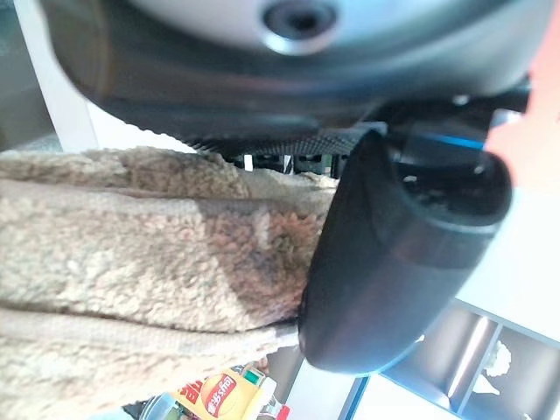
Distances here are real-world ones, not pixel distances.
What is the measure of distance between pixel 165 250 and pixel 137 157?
0.032 metres

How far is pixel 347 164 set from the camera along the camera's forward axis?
67mm

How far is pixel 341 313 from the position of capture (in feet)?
0.250

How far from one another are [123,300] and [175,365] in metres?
0.029

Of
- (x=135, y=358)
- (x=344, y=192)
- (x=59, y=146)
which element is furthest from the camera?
(x=59, y=146)

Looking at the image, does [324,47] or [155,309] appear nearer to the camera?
[324,47]

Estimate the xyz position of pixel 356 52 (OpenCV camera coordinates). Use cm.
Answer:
(1.1, -2.9, 4.5)

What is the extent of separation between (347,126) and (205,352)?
8.7 cm

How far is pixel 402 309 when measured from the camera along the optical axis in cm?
6.7

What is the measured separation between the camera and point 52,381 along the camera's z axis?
78 mm

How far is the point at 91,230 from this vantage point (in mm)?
86

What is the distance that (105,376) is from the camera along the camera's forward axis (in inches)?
3.38

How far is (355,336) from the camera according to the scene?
0.077 m

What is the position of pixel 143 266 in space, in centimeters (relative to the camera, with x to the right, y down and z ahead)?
(-5.0, 1.5, 8.9)

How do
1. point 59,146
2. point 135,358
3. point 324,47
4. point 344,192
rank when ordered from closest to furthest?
point 324,47
point 344,192
point 135,358
point 59,146

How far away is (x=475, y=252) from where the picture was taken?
0.174ft

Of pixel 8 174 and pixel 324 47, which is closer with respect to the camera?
pixel 324 47

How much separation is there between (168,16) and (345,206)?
2.02 inches

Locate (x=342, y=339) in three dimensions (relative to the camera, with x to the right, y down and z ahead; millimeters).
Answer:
(15, 36, 80)

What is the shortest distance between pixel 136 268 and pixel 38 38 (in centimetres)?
17.1

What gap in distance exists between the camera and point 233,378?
0.351 meters

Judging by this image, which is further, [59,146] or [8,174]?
[59,146]
